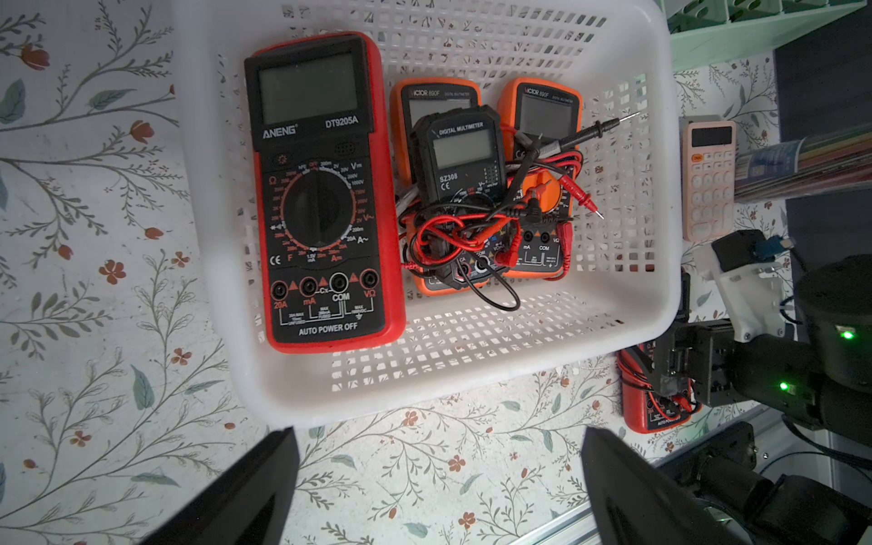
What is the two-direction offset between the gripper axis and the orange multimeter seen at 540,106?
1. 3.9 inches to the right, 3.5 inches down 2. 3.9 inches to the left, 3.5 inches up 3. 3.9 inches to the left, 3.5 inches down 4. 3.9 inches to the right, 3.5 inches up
4
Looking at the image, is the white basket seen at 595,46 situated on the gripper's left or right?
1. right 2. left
1
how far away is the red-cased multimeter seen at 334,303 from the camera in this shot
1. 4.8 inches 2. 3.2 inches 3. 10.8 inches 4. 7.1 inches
4
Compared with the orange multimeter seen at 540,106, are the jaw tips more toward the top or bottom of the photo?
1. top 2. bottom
2
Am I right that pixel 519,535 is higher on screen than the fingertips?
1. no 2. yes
1
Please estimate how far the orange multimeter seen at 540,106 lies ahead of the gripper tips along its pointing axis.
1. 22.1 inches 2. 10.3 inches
2
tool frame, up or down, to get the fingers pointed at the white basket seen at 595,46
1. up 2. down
1
